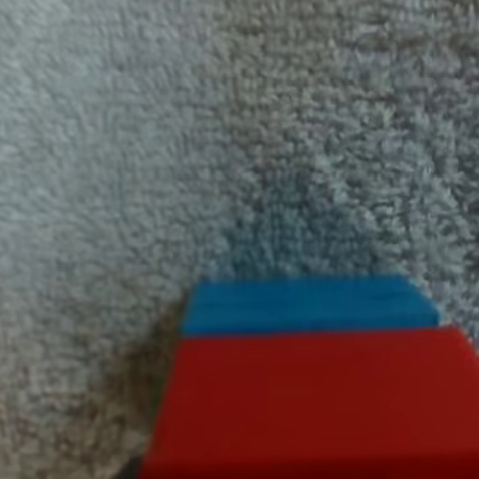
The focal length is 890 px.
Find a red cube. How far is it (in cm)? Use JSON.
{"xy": [346, 459], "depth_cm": 8.3}
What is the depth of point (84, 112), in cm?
16.5
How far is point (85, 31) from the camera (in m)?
0.163
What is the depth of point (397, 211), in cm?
17.2
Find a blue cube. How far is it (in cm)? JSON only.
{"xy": [309, 305], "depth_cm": 13.9}
